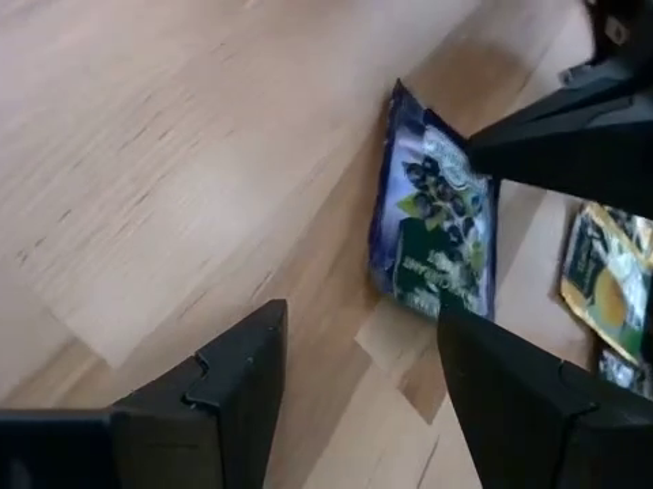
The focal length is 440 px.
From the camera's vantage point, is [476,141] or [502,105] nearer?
[476,141]

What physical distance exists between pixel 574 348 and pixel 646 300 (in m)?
0.072

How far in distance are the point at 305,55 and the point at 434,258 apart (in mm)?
75

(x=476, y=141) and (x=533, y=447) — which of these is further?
(x=476, y=141)

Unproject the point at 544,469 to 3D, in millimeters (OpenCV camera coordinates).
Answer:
(32, 33, 64)

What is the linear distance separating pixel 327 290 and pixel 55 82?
0.265 ft

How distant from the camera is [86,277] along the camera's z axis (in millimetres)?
91

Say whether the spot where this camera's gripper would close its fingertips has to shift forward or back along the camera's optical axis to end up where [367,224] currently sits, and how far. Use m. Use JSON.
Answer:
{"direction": "forward", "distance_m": 0.028}

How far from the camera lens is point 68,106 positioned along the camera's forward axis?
9.3 cm

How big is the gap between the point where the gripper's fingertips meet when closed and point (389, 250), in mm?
33

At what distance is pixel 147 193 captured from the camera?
0.100 meters

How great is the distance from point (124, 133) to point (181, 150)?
13mm

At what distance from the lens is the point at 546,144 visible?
0.151 metres

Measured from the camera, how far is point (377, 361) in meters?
0.134

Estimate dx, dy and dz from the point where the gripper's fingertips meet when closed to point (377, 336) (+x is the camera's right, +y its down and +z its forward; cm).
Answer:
(0.4, 0.8, 2.6)

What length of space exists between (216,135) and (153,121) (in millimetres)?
15

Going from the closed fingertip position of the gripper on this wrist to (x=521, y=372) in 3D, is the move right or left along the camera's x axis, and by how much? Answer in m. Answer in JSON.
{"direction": "right", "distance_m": 0.020}

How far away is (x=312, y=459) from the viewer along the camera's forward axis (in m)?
0.117

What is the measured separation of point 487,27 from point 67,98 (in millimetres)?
171

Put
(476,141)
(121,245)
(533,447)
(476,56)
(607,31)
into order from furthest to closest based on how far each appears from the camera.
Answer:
(607,31)
(476,56)
(476,141)
(121,245)
(533,447)

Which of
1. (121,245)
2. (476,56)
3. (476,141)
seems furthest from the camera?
(476,56)

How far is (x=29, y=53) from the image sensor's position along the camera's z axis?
0.090m

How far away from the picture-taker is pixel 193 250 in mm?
105

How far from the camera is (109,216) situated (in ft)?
0.311

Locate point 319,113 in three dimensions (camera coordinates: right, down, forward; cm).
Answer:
(-0.2, -3.9, 13.1)

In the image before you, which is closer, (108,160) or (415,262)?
(108,160)

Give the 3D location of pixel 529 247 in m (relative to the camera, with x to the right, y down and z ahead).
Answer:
(0.089, 0.001, 0.191)
